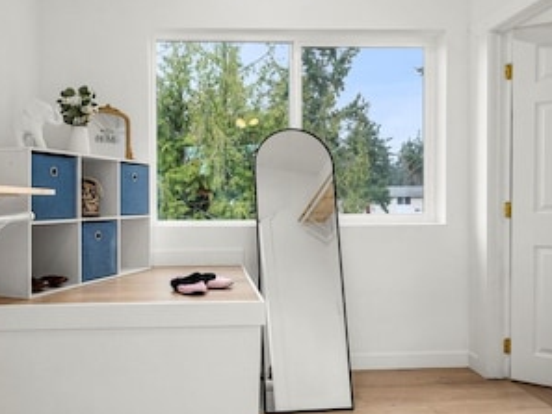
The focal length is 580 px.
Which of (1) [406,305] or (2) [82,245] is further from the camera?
(1) [406,305]

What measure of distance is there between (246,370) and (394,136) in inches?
81.1

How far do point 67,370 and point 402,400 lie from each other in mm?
1746

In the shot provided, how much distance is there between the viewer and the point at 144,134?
11.2 feet

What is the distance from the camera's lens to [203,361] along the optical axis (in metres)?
2.18

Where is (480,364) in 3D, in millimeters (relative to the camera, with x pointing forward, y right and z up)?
(3488, 1197, -936)

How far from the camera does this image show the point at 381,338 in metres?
3.57

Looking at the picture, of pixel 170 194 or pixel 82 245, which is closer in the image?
pixel 82 245

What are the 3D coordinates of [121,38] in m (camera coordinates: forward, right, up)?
(3.37, -0.90, 0.98)

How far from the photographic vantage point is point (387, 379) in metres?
3.38

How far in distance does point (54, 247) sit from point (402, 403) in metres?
1.89

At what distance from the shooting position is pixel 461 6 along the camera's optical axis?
11.9 feet

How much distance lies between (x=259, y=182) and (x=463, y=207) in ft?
4.24

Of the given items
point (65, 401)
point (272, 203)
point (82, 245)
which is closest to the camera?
point (65, 401)

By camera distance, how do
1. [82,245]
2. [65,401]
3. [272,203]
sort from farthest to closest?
[272,203], [82,245], [65,401]

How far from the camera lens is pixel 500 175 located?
3442 mm

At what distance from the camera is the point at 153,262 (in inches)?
134

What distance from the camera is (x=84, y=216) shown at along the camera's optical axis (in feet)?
8.99

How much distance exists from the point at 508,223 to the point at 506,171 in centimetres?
30

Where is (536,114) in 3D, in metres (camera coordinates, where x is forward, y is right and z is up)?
(3.39, 1.46, 0.52)

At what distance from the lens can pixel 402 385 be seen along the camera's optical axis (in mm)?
3275

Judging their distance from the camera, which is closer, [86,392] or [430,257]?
[86,392]

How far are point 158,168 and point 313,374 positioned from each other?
1.52m
